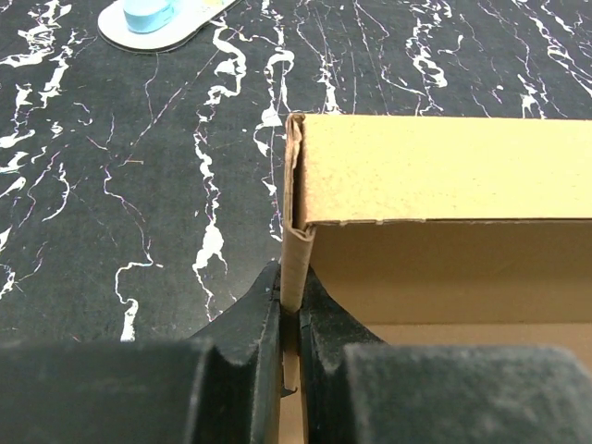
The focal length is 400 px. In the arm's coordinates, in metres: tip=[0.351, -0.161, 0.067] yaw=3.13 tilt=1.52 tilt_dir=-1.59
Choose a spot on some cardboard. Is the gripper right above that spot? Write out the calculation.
Cardboard: pixel (465, 263)
Going straight down, the gripper lands at: (289, 273)
Error right in the image ≈ 0.063 m
Error up in the image ≈ 0.003 m
Image right, in the arm's axes = (cos(yaw), sin(yaw)) = (cos(3.13), sin(3.13)) = (-1.000, 0.012)
Image up, in the arm's axes = (-sin(yaw), cos(yaw)) = (-0.012, -1.000)
Move = error right × image right + error up × image up = 0.063 × (-1.000, 0.012) + 0.003 × (-0.012, -1.000) = (-0.063, -0.002) m
Goal = tip + move = (0.351, -0.161) + (-0.063, -0.002) = (0.288, -0.163) m
Distance to move = √((-0.063)² + (-0.002)²) = 0.063 m
Lined up (within 0.02 m)? 0.063 ≥ 0.02, so no
